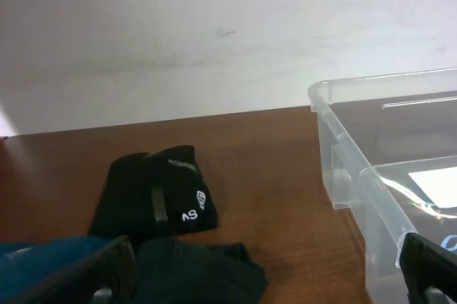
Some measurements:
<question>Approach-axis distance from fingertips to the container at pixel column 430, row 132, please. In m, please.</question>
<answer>0.288 metres.</answer>
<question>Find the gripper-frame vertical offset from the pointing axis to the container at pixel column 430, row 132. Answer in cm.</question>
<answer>The gripper's vertical error to the container at pixel column 430, row 132, expressed in its own frame, is 7.1 centimetres down.</answer>
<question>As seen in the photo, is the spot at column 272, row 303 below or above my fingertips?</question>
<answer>The spot at column 272, row 303 appears below the fingertips in the photo.</answer>
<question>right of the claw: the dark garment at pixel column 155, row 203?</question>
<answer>no</answer>
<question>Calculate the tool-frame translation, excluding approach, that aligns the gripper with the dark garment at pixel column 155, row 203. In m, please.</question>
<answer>You'd move 0.126 metres to the left and 0.113 metres down.</answer>
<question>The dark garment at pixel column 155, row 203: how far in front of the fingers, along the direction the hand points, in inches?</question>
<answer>Around 6.9 inches to go.</answer>
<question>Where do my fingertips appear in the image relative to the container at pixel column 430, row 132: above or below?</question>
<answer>The fingertips appear below the container at pixel column 430, row 132 in the image.</answer>
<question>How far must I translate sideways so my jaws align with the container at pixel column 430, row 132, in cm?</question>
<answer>Best guess: 22.7 centimetres to the right.</answer>
